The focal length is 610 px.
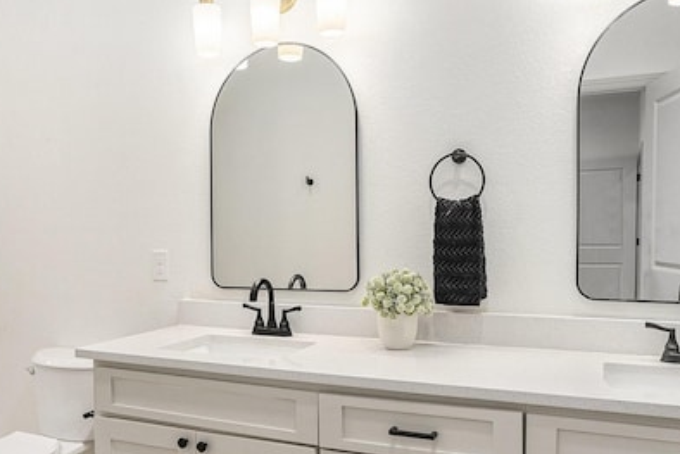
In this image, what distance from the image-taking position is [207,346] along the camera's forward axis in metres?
2.12

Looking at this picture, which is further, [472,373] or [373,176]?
[373,176]

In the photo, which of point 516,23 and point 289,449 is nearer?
point 289,449

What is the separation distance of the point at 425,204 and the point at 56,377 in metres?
1.60

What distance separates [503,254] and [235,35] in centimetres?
128

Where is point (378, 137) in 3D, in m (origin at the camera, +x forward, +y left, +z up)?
(2.14, -0.13, 0.31)

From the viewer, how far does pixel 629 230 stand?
186cm

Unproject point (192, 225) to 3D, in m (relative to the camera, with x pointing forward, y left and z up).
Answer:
(2.41, 0.59, 0.01)

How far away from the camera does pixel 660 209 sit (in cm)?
184

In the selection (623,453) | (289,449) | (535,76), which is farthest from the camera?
(535,76)

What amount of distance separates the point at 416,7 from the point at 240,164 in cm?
84

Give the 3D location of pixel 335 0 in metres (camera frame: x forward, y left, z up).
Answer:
(2.04, 0.02, 0.74)

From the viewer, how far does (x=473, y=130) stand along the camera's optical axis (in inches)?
79.4

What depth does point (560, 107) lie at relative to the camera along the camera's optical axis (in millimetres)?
1928

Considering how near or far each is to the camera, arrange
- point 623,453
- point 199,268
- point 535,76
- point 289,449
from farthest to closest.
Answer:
point 199,268, point 535,76, point 289,449, point 623,453

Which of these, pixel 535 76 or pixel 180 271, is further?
pixel 180 271

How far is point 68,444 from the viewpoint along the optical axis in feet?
7.77

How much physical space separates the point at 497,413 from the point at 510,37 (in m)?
1.17

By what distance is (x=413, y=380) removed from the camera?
1.49 m

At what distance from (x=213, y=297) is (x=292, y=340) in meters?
0.46

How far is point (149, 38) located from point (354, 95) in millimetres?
939

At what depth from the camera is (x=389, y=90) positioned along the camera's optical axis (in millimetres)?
2125

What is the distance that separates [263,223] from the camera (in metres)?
2.29
